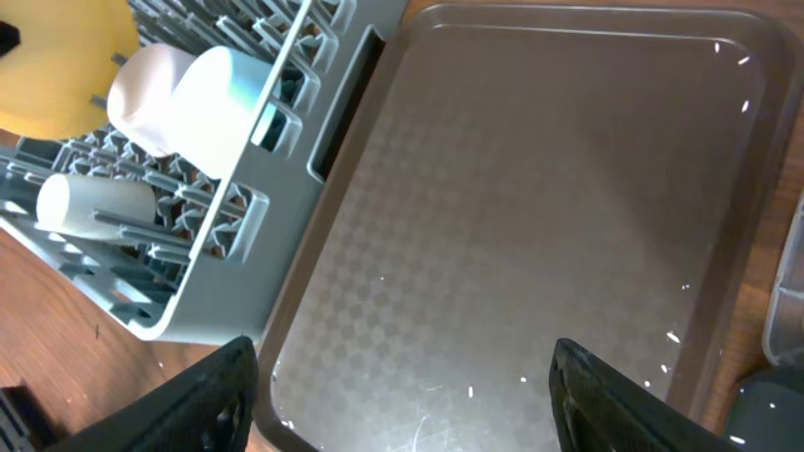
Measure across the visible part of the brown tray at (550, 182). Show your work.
Actual size ≈ 31.5 cm
Opposite edges: (309, 225), (751, 236)
Size in the image = sqrt((751 - 309)^2 + (236 - 225)^2) = 442 px
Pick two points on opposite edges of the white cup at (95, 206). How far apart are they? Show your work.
Actual size ≈ 6.2 cm
Opposite edges: (92, 239), (99, 179)
Size in the image = sqrt((99 - 92)^2 + (239 - 179)^2) = 60 px
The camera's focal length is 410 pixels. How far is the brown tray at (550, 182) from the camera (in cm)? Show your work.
Depth = focal length * actual size / size in the image = 410 * 31.5 / 442 = 29.2 cm
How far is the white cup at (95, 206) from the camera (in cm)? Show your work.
Depth = focal length * actual size / size in the image = 410 * 6.2 / 60 = 42.4 cm
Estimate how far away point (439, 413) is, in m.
0.287
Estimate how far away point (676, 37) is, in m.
0.283
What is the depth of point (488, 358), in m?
0.283
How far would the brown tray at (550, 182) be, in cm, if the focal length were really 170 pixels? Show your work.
Depth = focal length * actual size / size in the image = 170 * 31.5 / 442 = 12.1 cm
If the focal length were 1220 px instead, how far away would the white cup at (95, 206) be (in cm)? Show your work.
Depth = focal length * actual size / size in the image = 1220 * 6.2 / 60 = 126.1 cm
